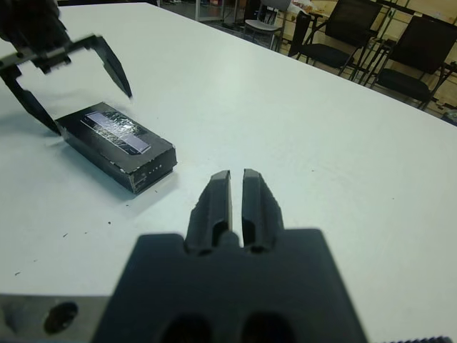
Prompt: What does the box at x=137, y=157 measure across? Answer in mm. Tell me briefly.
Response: For the box at x=137, y=157, the width is 60 mm.

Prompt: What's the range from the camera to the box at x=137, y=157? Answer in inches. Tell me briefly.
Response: The depth of the box at x=137, y=157 is 7.7 in.

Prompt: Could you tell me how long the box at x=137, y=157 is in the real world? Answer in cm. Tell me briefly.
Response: Measured along its longest side, the box at x=137, y=157 is about 11.9 cm.

